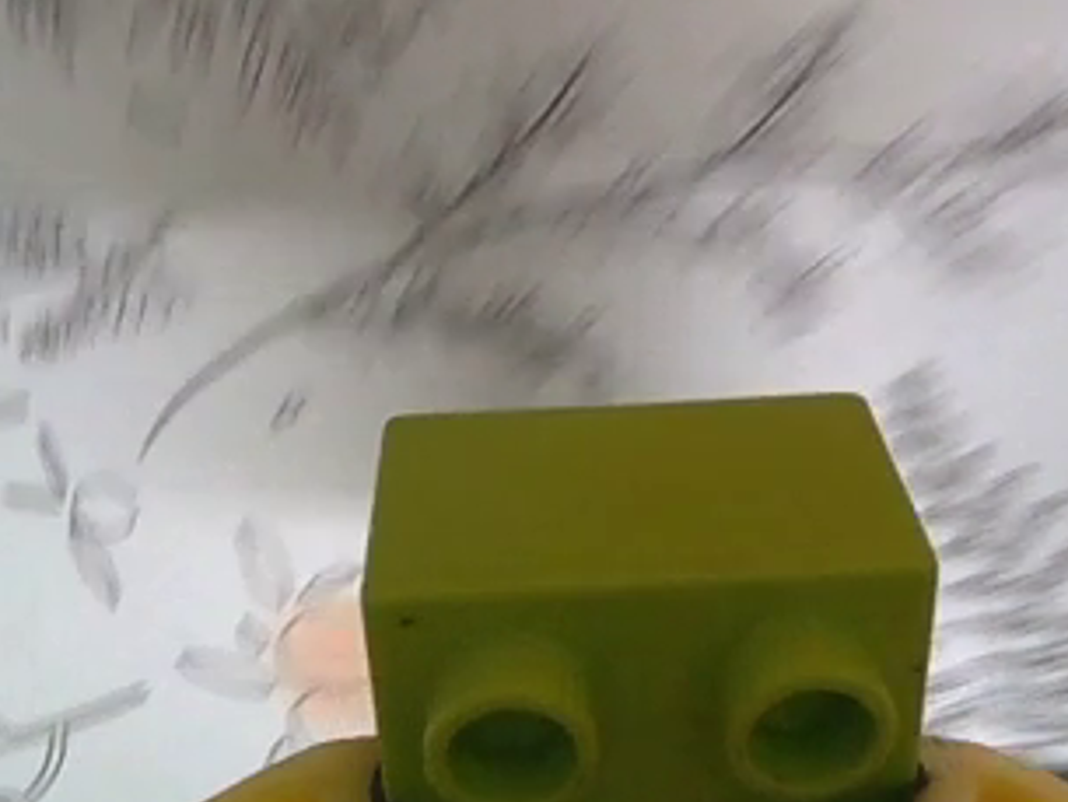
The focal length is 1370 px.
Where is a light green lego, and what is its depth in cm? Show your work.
Location: (649, 618)
Endpoints: (383, 779), (915, 779)
Span in pixels = 915 − 383 = 532 px
Physical span ≈ 3.2 cm
Depth = focal length × physical span / span in pixels = 1370 × 3.2 / 532 = 8.2 cm
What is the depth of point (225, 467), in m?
0.15
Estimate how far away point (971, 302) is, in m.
0.15
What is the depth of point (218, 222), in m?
0.14
